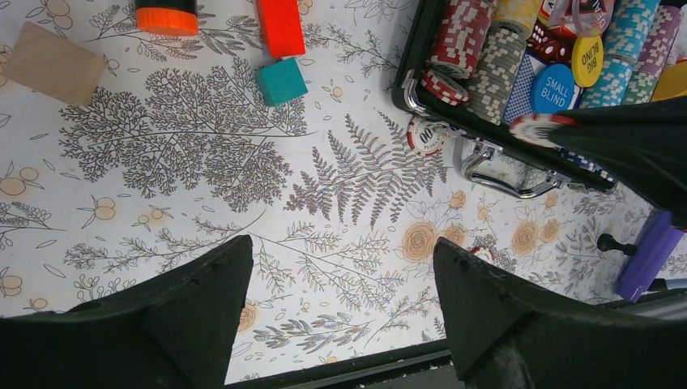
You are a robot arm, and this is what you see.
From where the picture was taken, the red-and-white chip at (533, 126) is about 19.5 centimetres away.
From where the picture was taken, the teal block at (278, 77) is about 22.6 centimetres away.
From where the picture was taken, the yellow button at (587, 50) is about 31.6 centimetres away.
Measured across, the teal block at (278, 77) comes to 2.9 centimetres.
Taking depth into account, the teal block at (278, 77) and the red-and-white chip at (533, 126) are 15.8 centimetres apart.
